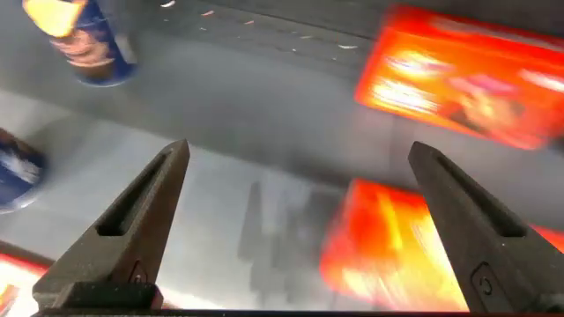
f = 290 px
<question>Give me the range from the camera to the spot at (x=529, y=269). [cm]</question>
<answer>6.7 centimetres.</answer>
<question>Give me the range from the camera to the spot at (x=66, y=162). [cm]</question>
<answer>30.3 centimetres.</answer>
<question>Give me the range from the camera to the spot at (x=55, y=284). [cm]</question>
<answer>6.2 centimetres.</answer>
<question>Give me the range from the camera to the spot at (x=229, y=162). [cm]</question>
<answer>31.7 centimetres.</answer>
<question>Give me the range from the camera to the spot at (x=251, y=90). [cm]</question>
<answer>37.4 centimetres.</answer>
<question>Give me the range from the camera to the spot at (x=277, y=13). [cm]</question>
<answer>38.3 centimetres.</answer>
